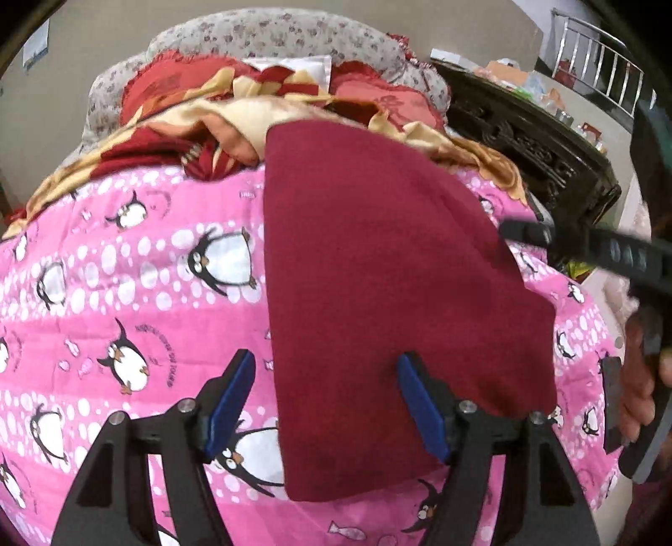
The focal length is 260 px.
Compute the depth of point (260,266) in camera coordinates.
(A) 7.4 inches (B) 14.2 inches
A
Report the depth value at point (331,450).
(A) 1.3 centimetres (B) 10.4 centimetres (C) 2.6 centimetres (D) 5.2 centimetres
B
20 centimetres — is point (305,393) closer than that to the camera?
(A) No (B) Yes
B
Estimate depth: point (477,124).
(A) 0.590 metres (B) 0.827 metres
B
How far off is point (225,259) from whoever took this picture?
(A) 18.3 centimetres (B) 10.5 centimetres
A
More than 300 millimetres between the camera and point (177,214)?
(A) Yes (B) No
B
